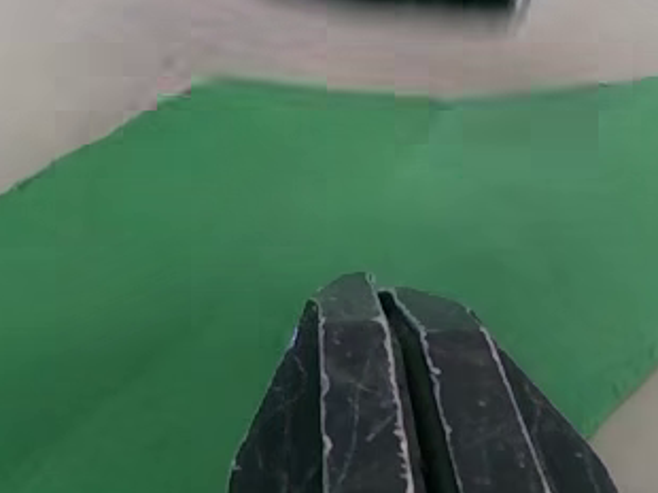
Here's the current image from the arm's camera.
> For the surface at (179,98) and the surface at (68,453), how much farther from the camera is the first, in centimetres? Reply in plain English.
Along the optical axis, the surface at (179,98) is offset behind the surface at (68,453) by 4.6 cm.
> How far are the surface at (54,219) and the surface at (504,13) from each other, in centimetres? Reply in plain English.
As the crow flies, the surface at (54,219) to the surface at (504,13) is 7.9 cm.
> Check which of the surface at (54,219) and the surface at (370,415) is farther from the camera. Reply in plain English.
Between the surface at (54,219) and the surface at (370,415), the greater distance from the camera belongs to the surface at (54,219).
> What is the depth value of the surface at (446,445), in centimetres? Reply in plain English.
The camera sees the surface at (446,445) at a depth of 6.5 cm.
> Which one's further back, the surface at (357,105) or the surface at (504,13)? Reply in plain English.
Between the surface at (357,105) and the surface at (504,13), the greater distance from the camera belongs to the surface at (357,105).
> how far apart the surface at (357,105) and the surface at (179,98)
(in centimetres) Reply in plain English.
The vector from the surface at (357,105) to the surface at (179,98) has a length of 3.3 cm.
